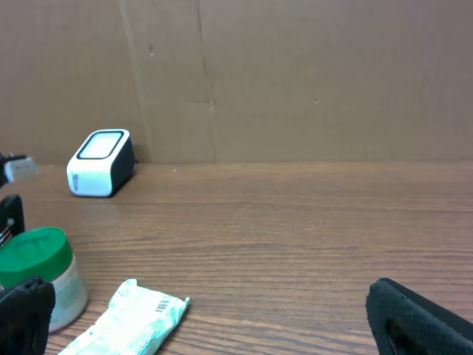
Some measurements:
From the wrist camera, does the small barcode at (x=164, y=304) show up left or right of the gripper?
Left.
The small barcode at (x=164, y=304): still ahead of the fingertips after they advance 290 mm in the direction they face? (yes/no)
No.
